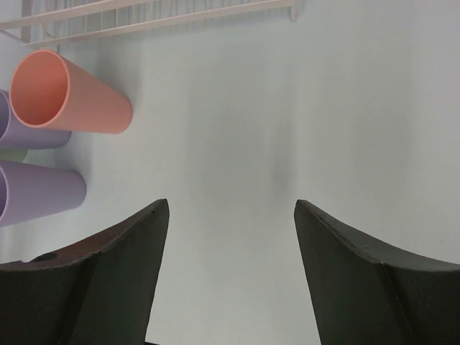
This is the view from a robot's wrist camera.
### Which side edge of the frame is the lavender plastic tumbler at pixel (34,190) closest to: right or left?
left

### Moving the lavender plastic tumbler away from the photo's centre by pushing: which side is the pusher on, right or left?
right

### Measuring in pixels up from the bottom edge of the photo, is the lavender plastic tumbler at a lesser height than the salmon-pink cup?
yes

### If this picture were rotated 90 degrees clockwise, which of the lavender plastic tumbler or the salmon-pink cup would be further left?
the lavender plastic tumbler

